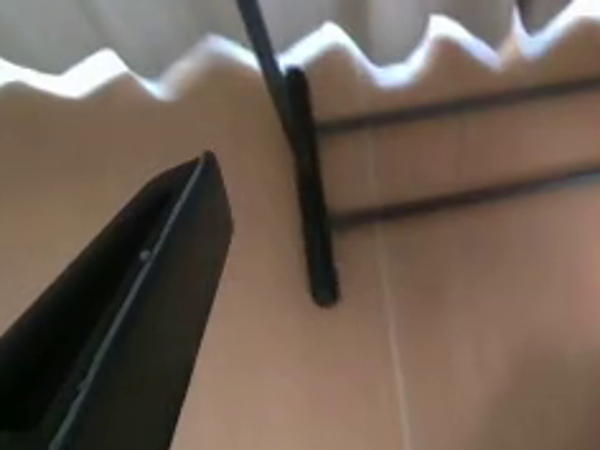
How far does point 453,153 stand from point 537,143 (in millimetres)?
136

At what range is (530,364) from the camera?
116.6cm

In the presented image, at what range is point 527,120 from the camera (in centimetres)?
131.3

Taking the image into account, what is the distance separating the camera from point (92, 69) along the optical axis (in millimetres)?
1475

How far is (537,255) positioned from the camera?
1226 mm

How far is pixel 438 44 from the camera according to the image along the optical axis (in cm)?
140.1

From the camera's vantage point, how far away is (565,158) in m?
1.27

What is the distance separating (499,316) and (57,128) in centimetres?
78.4

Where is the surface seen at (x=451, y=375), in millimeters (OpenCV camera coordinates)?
(218, 214, 1182)

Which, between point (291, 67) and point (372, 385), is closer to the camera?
point (372, 385)

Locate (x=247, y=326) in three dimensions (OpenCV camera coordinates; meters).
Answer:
(-0.069, 0.148, 1.267)

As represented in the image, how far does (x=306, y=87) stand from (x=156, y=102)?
0.829ft

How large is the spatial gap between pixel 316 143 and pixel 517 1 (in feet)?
1.29

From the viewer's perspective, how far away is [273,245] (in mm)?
1313

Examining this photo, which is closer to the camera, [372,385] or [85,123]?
[372,385]

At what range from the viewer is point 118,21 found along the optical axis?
130.0cm

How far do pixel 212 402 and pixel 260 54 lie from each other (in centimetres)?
51.0

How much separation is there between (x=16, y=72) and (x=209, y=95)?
1.050 ft

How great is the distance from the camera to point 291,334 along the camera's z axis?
1.25 meters

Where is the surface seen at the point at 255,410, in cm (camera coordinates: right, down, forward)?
(-5.6, 26.1, 121.7)

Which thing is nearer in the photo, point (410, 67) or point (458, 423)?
point (458, 423)
